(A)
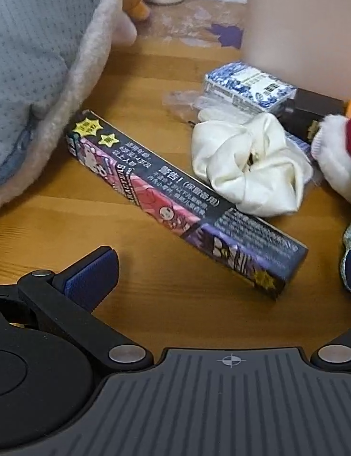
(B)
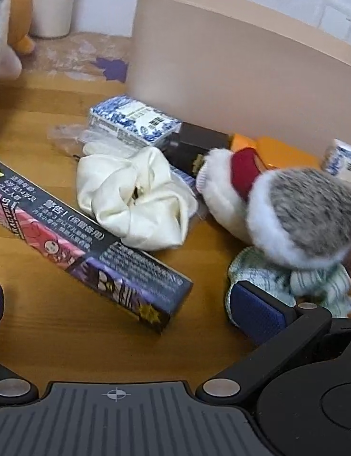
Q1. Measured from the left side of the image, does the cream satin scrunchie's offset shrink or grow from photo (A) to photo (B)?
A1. shrink

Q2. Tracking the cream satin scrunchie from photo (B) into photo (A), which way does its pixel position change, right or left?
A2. right

